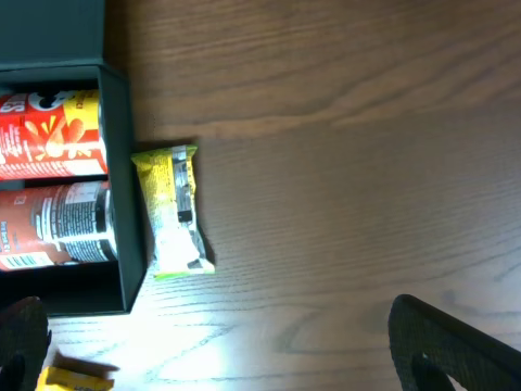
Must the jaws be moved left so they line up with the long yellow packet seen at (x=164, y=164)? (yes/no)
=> Yes.
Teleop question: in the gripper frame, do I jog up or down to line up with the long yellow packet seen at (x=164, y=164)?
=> Down.
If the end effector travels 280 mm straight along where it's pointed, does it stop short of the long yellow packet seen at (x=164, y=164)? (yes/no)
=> No.
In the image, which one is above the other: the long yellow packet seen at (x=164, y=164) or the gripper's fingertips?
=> The long yellow packet seen at (x=164, y=164).
